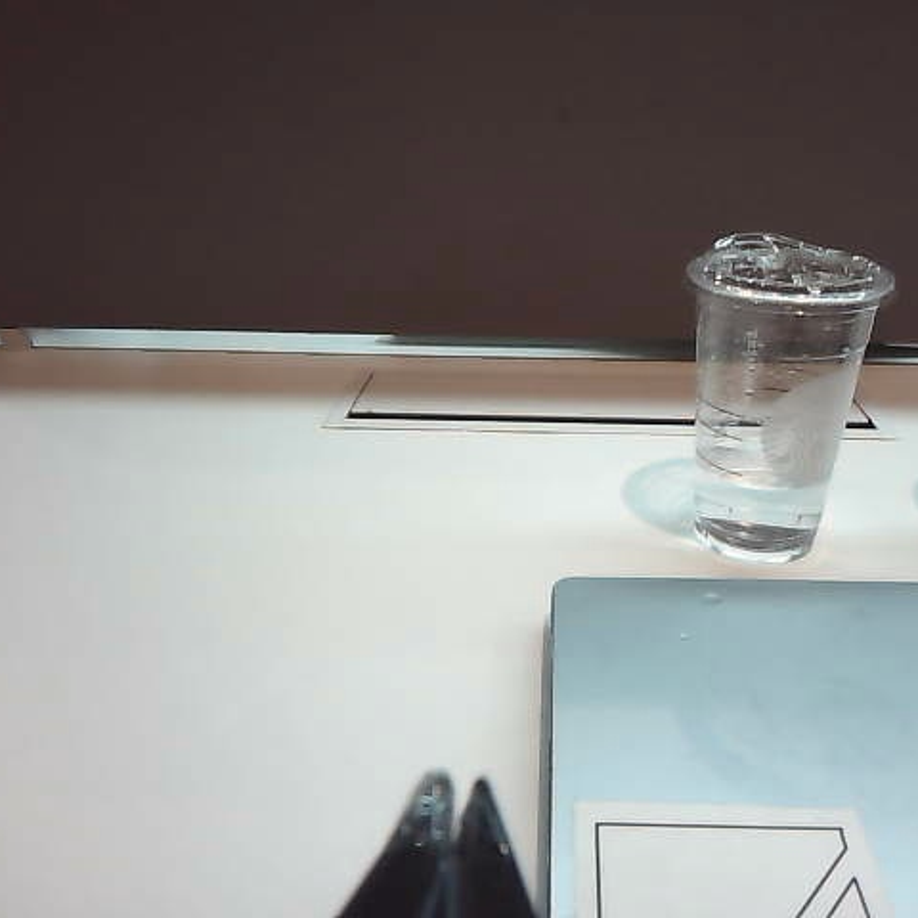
Could you work out how far sideways the hand needs to shift to line up with the coffee cup located at x=786, y=400, in m? Tell me briefly.
Answer: Roughly 0.120m to the right.
How far forward is the coffee cup located at x=786, y=400, measured from the fingertips along where the gripper points, in m? Tell me briefly.
Answer: Close to 0.306m.
